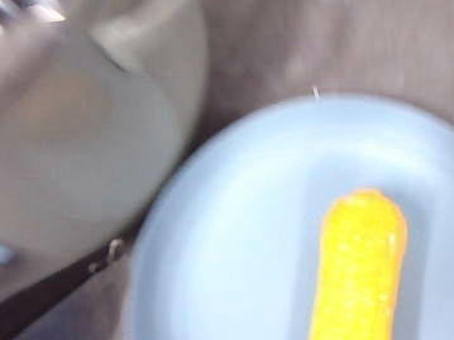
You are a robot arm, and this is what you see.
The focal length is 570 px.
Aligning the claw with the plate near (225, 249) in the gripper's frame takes 0.046 metres to the left and 0.086 metres down.
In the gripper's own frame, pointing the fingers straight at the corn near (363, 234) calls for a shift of 0.023 metres to the right and 0.056 metres down.
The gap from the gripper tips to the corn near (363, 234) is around 0.123 metres.
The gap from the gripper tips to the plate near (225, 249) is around 0.174 metres.
